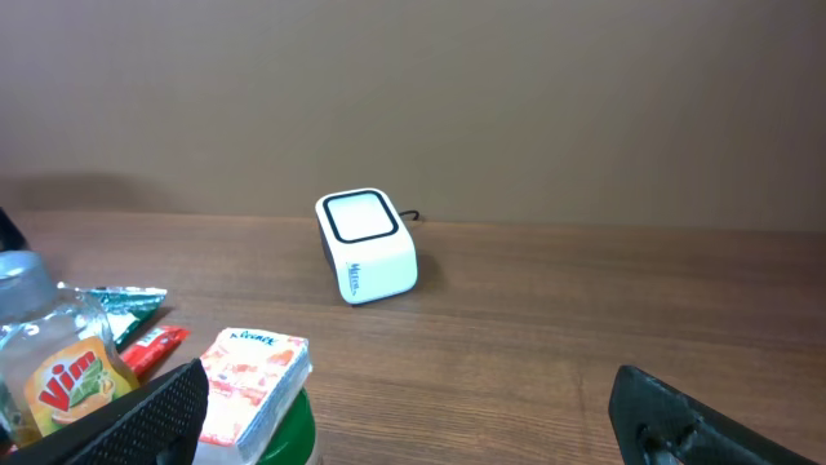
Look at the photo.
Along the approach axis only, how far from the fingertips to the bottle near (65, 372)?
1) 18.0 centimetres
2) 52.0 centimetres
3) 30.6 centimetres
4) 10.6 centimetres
4)
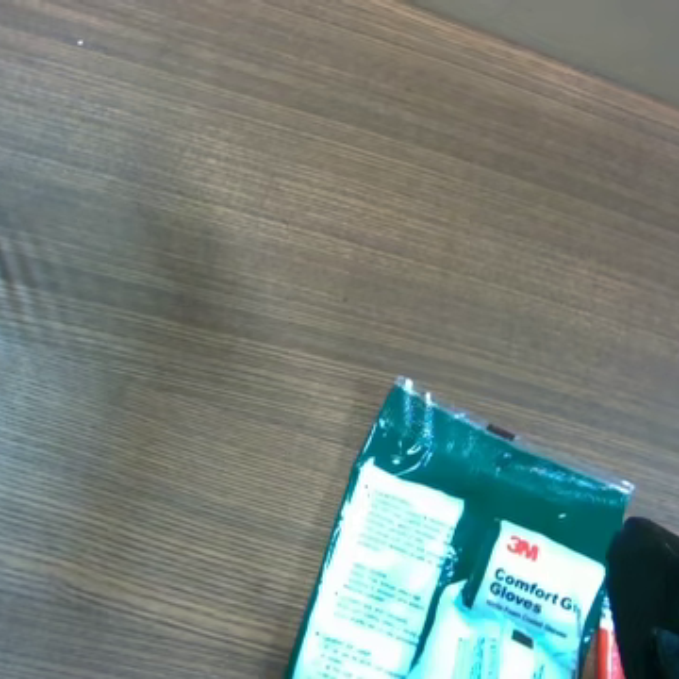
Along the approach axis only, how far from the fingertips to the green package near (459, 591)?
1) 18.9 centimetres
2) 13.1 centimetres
2)
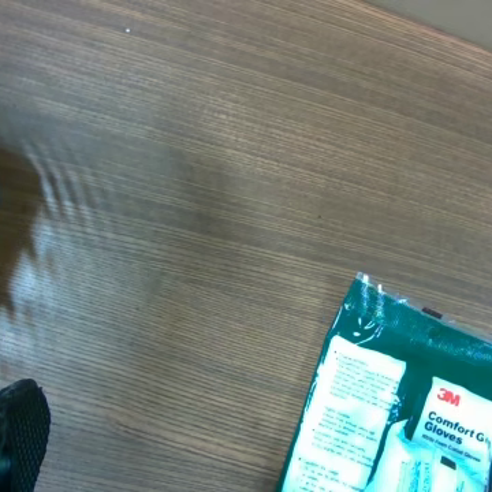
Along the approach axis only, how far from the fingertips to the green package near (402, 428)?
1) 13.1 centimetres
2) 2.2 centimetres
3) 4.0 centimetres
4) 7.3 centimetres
1)
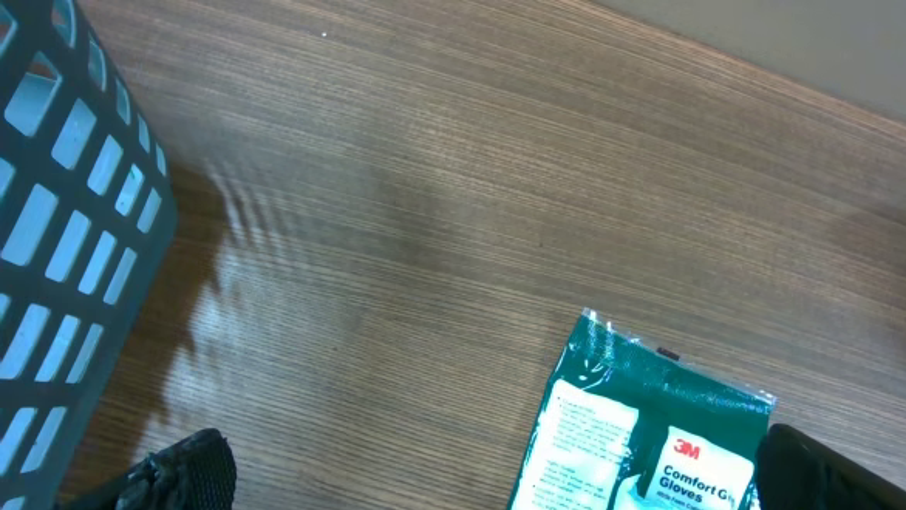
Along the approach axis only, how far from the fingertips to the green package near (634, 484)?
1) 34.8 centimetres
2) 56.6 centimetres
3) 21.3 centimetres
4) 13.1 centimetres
4)
